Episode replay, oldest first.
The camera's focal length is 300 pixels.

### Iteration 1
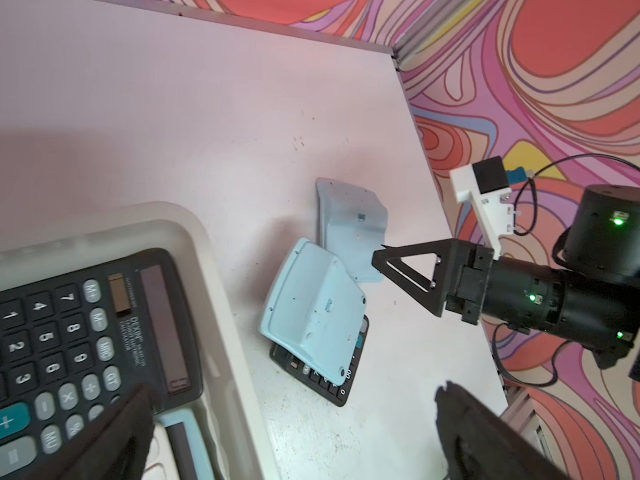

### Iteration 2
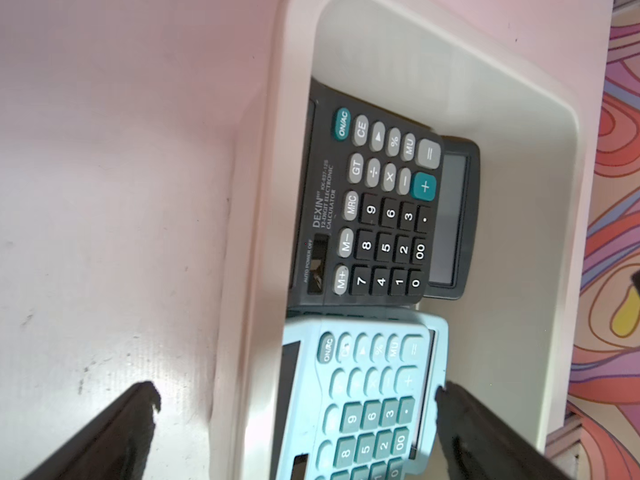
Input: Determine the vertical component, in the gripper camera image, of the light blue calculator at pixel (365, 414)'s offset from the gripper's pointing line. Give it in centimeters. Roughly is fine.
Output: 10 cm down
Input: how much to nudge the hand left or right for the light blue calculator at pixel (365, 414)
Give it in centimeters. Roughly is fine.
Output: 5 cm right
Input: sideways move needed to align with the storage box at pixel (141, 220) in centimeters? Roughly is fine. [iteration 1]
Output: 10 cm left
